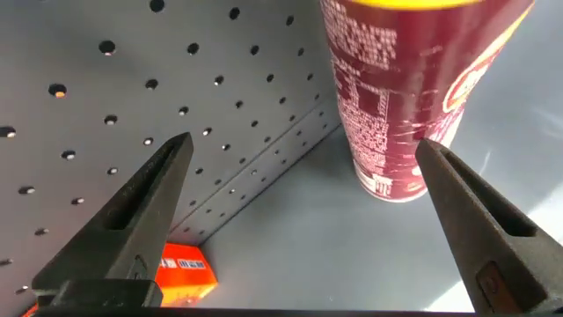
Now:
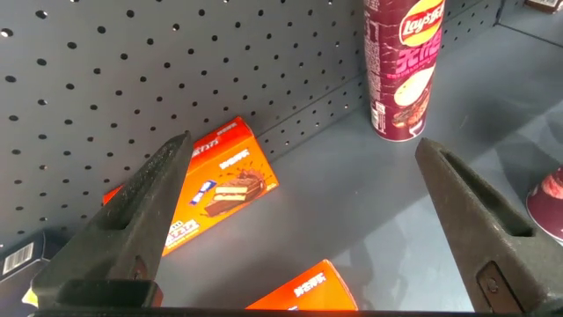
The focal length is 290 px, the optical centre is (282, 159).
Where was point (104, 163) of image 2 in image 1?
out of view
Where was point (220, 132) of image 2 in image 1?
hidden
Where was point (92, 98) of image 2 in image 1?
out of view
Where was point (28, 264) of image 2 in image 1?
out of view
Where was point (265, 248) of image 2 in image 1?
out of view
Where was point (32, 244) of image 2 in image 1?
out of view
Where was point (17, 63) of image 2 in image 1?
out of view
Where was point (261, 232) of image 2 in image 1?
out of view
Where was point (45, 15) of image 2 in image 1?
out of view
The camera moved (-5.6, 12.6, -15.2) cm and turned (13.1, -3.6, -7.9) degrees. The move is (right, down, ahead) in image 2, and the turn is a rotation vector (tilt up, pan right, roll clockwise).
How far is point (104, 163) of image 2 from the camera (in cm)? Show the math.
Match in image 1: out of view, so can't triangulate
Estimated depth ~ 29.2 cm
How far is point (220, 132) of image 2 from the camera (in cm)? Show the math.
Match in image 1: hidden, so can't triangulate
Estimated depth ~ 32.3 cm
